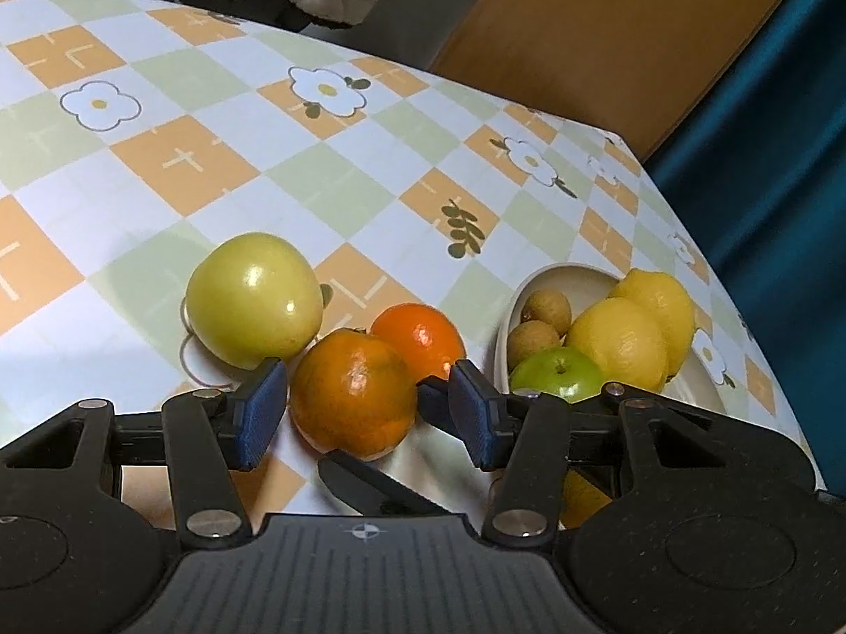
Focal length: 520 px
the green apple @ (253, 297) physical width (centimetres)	4.5
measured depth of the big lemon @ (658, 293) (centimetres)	26.4
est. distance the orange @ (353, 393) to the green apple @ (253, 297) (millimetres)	44
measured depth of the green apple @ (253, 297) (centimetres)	16.4
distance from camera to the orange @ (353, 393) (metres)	0.161
